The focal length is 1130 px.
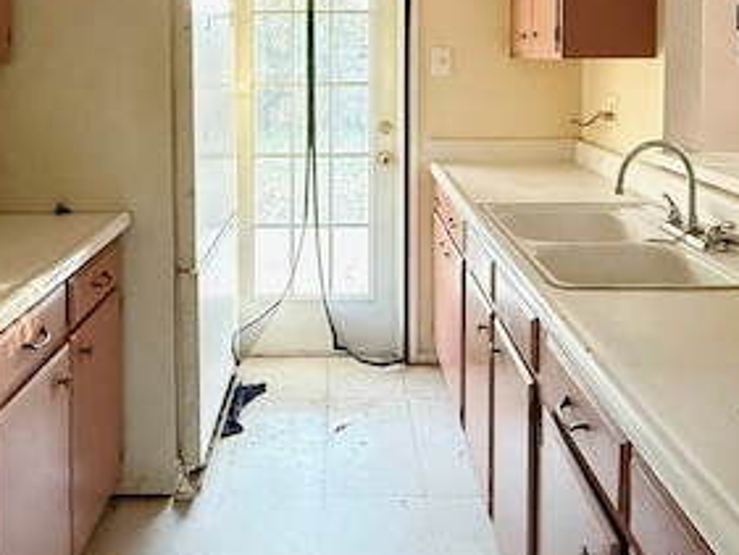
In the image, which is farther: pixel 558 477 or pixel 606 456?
pixel 558 477

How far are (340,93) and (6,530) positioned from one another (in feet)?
9.54

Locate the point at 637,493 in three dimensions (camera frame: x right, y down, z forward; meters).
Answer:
(0.33, 0.27, 1.43)

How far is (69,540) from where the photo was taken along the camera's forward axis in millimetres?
2687

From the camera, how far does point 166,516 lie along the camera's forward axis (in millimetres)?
3282

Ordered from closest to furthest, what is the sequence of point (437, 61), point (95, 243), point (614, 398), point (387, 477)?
point (614, 398) → point (95, 243) → point (387, 477) → point (437, 61)

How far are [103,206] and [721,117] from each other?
191 cm

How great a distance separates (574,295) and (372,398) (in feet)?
7.91

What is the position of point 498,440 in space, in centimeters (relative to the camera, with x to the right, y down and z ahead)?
(31, 39, 272)

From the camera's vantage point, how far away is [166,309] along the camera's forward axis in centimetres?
332

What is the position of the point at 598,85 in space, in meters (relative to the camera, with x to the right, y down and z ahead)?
(0.89, -0.75, 4.37)

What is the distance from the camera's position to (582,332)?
1763 millimetres

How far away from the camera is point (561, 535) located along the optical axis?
1935 mm

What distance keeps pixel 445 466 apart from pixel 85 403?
51.0 inches

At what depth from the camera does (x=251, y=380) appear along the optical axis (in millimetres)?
4609

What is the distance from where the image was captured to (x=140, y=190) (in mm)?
3259

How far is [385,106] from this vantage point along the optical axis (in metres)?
4.74

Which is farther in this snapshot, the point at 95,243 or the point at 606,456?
the point at 95,243

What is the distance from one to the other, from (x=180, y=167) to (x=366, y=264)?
1.71m

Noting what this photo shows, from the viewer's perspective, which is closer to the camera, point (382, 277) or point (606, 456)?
point (606, 456)

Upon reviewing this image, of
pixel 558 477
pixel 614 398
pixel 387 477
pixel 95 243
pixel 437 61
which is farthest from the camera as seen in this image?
pixel 437 61

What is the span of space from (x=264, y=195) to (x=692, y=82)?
1.93 m

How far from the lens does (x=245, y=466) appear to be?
367cm
